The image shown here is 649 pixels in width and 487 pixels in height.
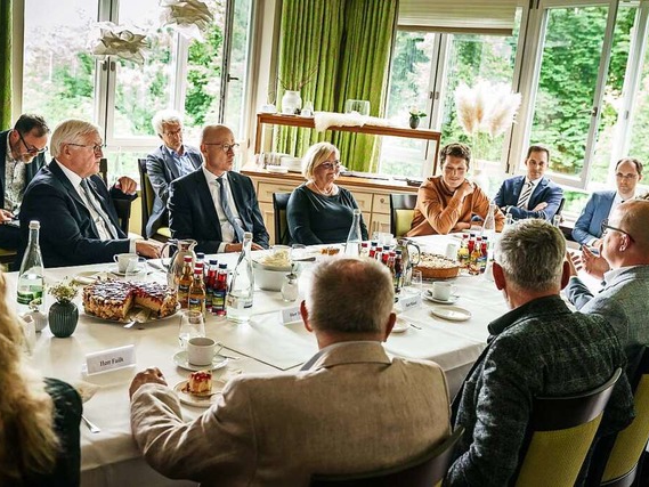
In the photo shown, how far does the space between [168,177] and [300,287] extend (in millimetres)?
2482

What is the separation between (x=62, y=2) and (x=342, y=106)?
2584 millimetres

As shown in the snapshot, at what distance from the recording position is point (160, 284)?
7.81 ft

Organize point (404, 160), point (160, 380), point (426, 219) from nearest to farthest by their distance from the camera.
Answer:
1. point (160, 380)
2. point (426, 219)
3. point (404, 160)

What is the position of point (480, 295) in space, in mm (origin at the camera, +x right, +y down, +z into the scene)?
(646, 217, 2948)

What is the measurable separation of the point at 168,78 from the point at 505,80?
2897mm

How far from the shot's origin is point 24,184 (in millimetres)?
4307

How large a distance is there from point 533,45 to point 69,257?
4467 millimetres

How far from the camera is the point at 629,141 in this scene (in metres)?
5.70

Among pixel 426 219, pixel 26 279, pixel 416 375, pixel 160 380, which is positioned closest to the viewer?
pixel 416 375

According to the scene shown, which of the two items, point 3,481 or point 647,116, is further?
point 647,116

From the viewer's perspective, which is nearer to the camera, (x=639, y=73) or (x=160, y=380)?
(x=160, y=380)

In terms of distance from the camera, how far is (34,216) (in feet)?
9.64

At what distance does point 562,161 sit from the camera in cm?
597

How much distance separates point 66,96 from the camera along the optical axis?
17.1 feet

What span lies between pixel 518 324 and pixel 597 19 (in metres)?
4.72

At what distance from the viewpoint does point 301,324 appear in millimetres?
2318

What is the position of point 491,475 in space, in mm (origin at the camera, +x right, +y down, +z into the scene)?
(369, 513, 1580)

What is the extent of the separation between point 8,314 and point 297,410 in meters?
0.48

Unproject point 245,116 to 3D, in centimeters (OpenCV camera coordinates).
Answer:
(-70, -113, 643)

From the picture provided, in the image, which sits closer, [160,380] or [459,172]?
[160,380]

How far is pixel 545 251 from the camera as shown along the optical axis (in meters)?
1.78

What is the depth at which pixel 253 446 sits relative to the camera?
1.22 metres
